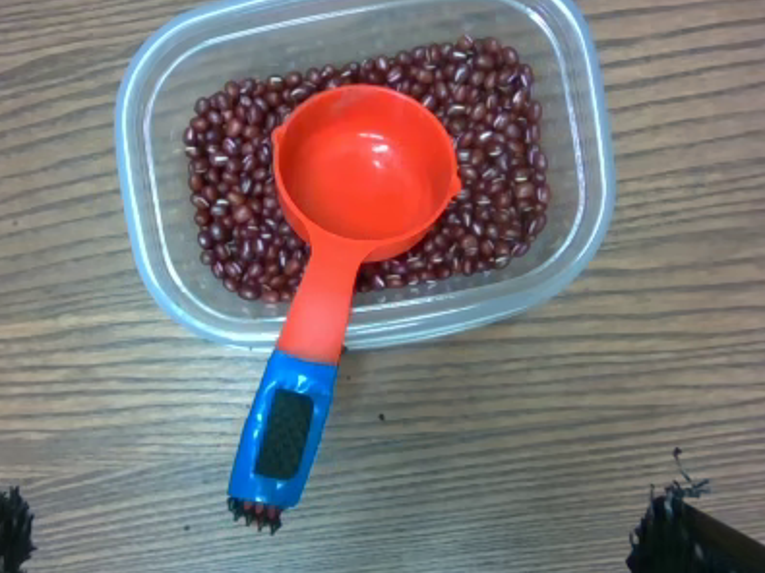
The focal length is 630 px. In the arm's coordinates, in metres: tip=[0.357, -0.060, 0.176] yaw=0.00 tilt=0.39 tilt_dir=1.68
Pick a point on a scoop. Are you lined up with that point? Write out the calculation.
Scoop: at (365, 161)
Where the gripper would land: (356, 361)
Gap right in the picture ≈ 0.003 m
Gap up in the picture ≈ 0.081 m
Picture right, in the arm's axes = (cos(yaw), sin(yaw)) = (cos(0.00), sin(0.00)) = (1.000, 0.000)
Picture up, in the arm's axes = (-sin(yaw), cos(yaw)) = (0.000, 1.000)
Move = gap right × picture right + gap up × picture up = 0.003 × (1.000, 0.000) + 0.081 × (0.000, 1.000) = (0.003, 0.081) m
New position = tip + move = (0.357, -0.060) + (0.003, 0.081) = (0.360, 0.021) m
Distance to move = √(0.003² + 0.081²) = 0.081 m
Lined up (within 0.02 m)? 0.081 ≥ 0.02, so no
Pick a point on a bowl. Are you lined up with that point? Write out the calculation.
Bowl: at (347, 16)
Where the gripper would land: (356, 361)
Gap right in the picture ≈ -0.004 m
Gap up in the picture ≈ 0.126 m
Picture right, in the arm's axes = (cos(yaw), sin(yaw)) = (cos(0.00), sin(0.00)) = (1.000, 0.000)
Picture up, in the arm's axes = (-sin(yaw), cos(yaw)) = (0.000, 1.000)
Move = gap right × picture right + gap up × picture up = -0.004 × (1.000, 0.000) + 0.126 × (0.000, 1.000) = (-0.004, 0.126) m
New position = tip + move = (0.357, -0.060) + (-0.004, 0.126) = (0.353, 0.066) m
Distance to move = √((-0.004)² + 0.126²) = 0.126 m
Lined up (within 0.02 m)? 0.126 ≥ 0.02, so no
